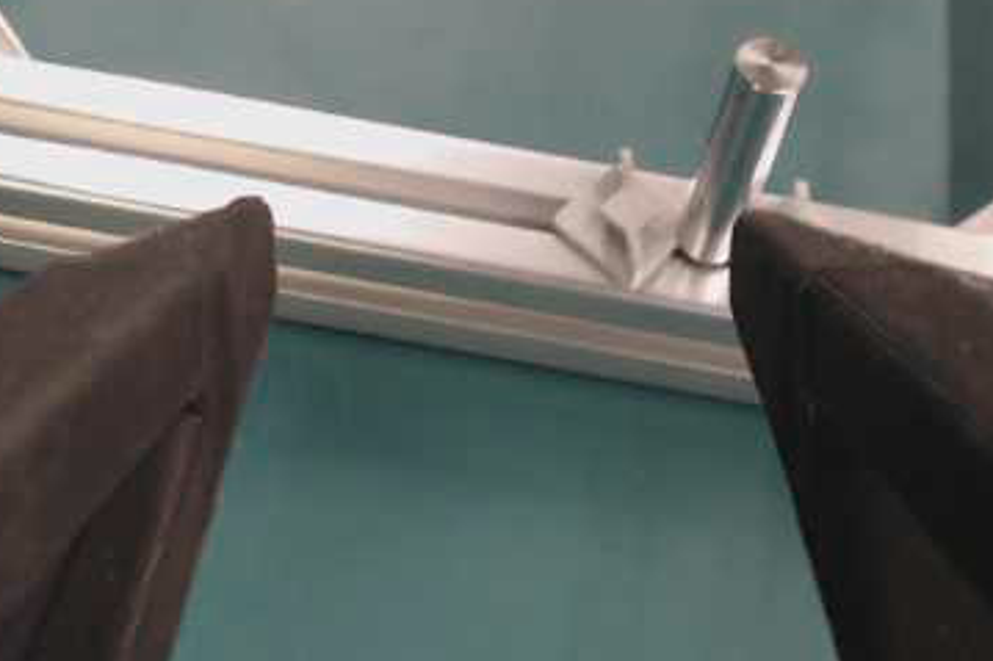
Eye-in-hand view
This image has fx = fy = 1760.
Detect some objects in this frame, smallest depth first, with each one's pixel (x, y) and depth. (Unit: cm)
1. silver metal rod: [767, 76], 29.2 cm
2. silver metal clip: [626, 222], 33.2 cm

